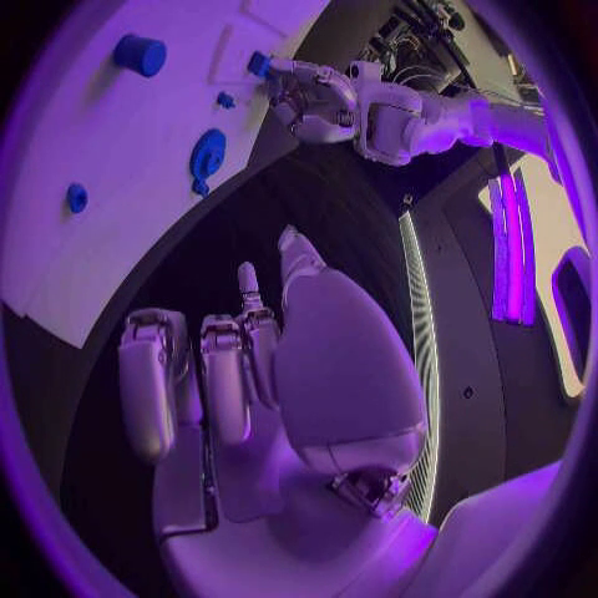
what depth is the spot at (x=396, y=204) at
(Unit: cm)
224.4cm
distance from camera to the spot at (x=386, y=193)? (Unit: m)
2.220m
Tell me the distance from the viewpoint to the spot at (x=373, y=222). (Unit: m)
1.639m
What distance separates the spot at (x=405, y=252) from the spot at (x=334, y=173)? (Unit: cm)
126.1cm
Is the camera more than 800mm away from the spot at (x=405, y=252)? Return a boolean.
True
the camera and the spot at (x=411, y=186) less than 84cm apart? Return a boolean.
False
